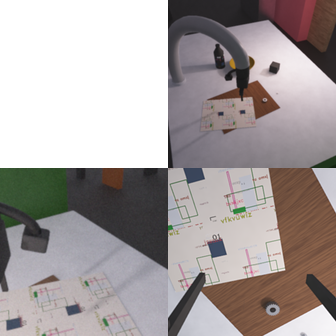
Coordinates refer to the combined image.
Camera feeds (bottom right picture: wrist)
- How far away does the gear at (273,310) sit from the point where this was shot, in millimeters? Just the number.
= 261
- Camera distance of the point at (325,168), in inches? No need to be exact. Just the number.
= 7
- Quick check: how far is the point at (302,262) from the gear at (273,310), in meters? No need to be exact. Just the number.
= 0.11
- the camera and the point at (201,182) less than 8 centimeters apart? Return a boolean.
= False
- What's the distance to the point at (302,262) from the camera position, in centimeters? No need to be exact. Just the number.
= 23
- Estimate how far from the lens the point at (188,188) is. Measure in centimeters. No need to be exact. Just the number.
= 18
